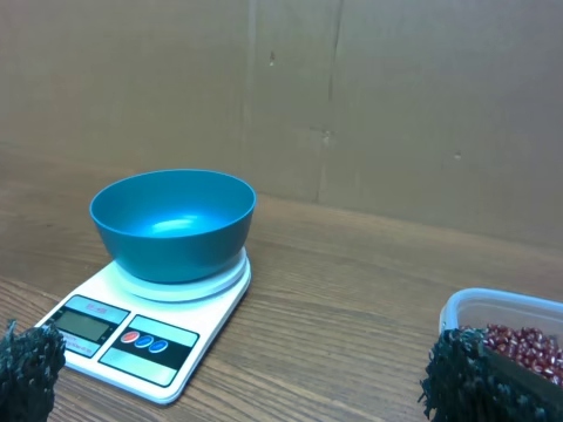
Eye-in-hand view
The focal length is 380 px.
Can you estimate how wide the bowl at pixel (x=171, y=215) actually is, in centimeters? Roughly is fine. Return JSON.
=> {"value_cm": 14}
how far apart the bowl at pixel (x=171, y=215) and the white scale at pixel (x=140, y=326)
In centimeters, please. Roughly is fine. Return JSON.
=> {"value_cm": 17}
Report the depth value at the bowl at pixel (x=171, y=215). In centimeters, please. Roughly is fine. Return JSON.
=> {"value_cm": 48}
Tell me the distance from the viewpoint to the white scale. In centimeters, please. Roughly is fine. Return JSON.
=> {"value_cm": 34}
